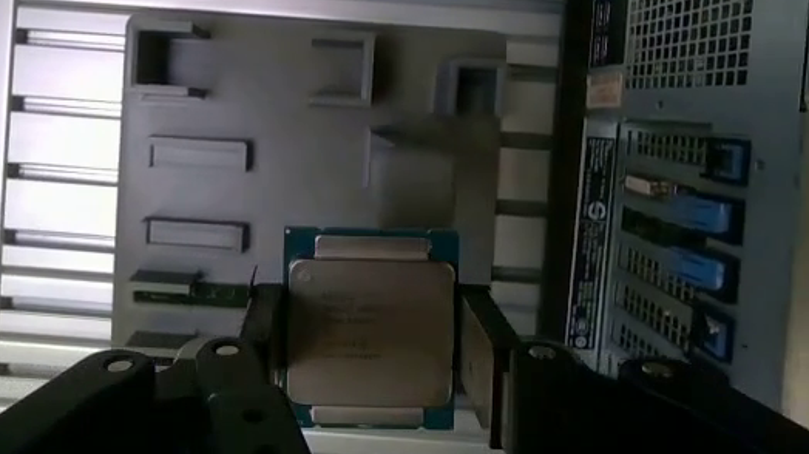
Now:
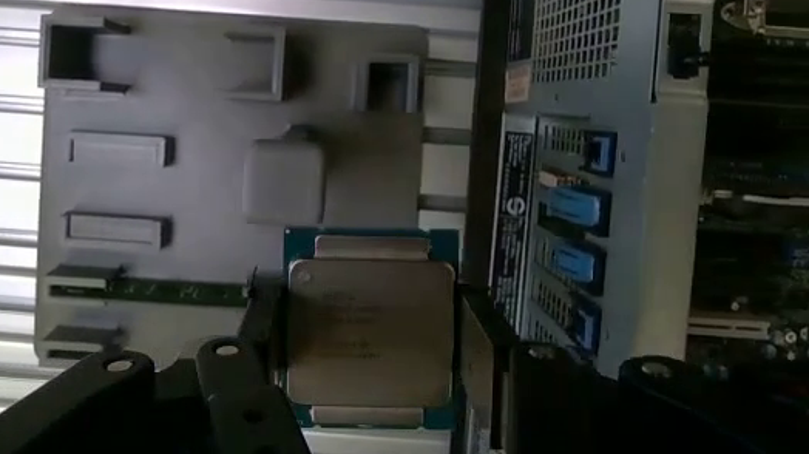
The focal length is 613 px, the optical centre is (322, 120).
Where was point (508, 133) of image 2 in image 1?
[590, 138]
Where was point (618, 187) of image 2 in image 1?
[754, 195]
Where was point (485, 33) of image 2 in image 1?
[567, 38]
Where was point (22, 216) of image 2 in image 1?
[98, 222]
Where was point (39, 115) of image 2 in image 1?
[116, 119]
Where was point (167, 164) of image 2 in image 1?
[248, 169]
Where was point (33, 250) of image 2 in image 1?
[109, 256]
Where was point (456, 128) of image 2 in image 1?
[533, 133]
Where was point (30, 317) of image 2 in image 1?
[106, 322]
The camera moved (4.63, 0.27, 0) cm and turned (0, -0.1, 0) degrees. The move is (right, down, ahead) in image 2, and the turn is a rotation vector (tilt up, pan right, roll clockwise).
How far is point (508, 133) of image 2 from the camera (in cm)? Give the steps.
In image 1: (590, 138)
Lens distortion: small
Without the rotation = (590, 138) rotated by (0, 0.1, 0) degrees = (591, 138)
Disparity in x = 591 - 508 = 83 px
Pixels from centre = 591 - 322 = 269 px
Depth = (focal length * move right - pixels from centre * move ahead) / disparity = (613 * 4.63 - 269 * 0) / 83 = (2838.19 - 0) / 83 = 2838.19 / 83 = 34.2 cm
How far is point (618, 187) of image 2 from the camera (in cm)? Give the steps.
In image 1: (754, 195)
Lens distortion: small
Without the rotation = (754, 195) rotated by (0, 0.1, 0) degrees = (756, 195)
Disparity in x = 756 - 618 = 138 px
Pixels from centre = 756 - 322 = 434 px
Depth = (focal length * move right - pixels from centre * move ahead) / disparity = (613 * 4.63 - 434 * 0) / 138 = (2838.19 - 0) / 138 = 2838.19 / 138 = 20.6 cm
